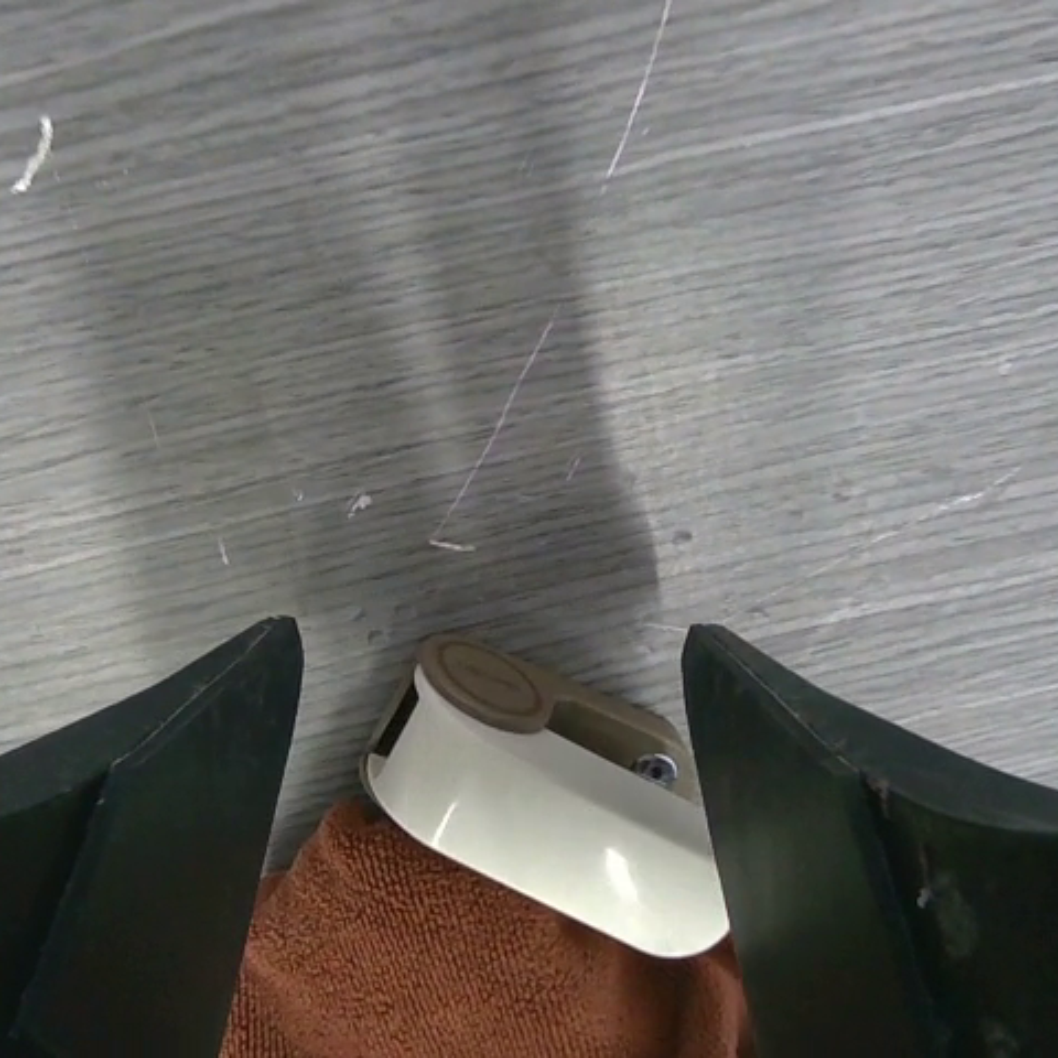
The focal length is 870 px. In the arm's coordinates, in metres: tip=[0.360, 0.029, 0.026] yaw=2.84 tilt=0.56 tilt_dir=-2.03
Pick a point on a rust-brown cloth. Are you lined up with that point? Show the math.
Rust-brown cloth: at (389, 953)
Spot straight below the gripper: (482, 610)
Offset right in the image ≈ -0.019 m
Offset up in the image ≈ -0.049 m
Image right, in the arm's axes = (cos(yaw), sin(yaw)) = (cos(2.84), sin(2.84)) = (-0.955, 0.297)
Image up, in the arm's axes = (-sin(yaw), cos(yaw)) = (-0.297, -0.955)
Move = offset right × image right + offset up × image up = -0.019 × (-0.955, 0.297) + (-0.049) × (-0.297, -0.955) = (0.033, 0.041) m
New position = tip + move = (0.360, 0.029) + (0.033, 0.041) = (0.393, 0.070) m
Distance to move = √(0.033² + 0.041²) = 0.053 m
Lined up (within 0.02 m)? 0.053 ≥ 0.02, so no
